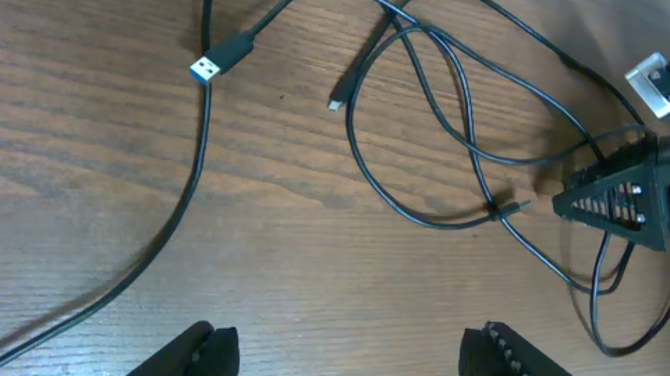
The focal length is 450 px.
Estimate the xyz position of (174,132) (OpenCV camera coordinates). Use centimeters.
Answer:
(-9.4, -3.2, 27.0)

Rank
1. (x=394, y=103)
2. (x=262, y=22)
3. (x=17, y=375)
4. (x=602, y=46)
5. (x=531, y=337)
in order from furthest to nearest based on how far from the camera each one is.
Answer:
(x=602, y=46), (x=531, y=337), (x=394, y=103), (x=262, y=22), (x=17, y=375)

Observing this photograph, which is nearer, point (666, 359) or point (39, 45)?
point (39, 45)

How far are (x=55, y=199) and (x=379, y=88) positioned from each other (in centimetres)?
21.3

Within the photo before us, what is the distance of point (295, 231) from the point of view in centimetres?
29.6

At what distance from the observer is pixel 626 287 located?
420mm

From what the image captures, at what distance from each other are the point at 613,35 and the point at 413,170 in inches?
10.84

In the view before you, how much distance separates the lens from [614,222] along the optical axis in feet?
1.048

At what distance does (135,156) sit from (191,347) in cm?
20.9

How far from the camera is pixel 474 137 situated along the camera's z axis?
354mm

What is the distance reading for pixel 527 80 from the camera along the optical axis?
384mm

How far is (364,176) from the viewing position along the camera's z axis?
0.317 meters

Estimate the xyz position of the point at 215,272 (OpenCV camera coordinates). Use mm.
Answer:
(-72, 51, 275)

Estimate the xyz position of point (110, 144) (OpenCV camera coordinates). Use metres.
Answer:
(-0.125, -0.025, 0.257)

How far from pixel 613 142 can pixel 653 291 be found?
0.156m

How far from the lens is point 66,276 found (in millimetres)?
245

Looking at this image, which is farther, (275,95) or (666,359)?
(666,359)

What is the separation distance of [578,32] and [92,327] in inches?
17.83

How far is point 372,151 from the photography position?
0.320m

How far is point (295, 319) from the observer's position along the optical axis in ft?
0.959

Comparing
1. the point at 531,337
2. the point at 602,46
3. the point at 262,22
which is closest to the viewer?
the point at 262,22

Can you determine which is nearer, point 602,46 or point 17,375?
point 17,375

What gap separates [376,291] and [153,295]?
144 mm
